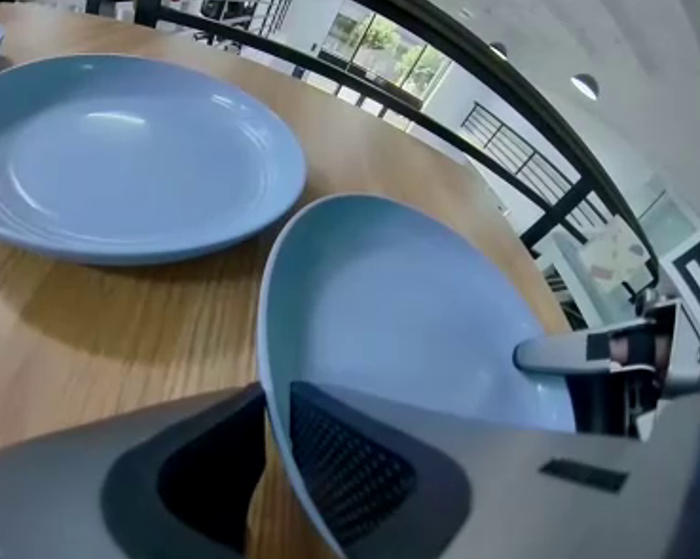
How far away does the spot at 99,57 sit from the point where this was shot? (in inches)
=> 5.4
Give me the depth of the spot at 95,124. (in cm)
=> 13.6
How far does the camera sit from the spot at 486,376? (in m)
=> 0.211
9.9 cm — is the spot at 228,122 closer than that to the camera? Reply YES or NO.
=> NO
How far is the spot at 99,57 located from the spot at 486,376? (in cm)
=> 41.2
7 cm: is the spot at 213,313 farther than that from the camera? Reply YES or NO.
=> YES
